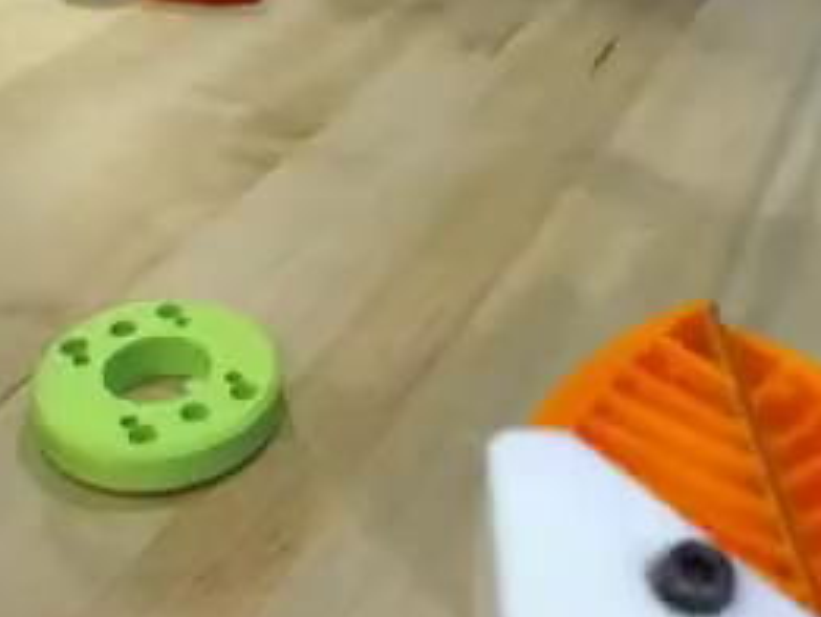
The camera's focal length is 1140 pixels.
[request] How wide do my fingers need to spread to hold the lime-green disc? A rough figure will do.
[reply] 0.09 metres
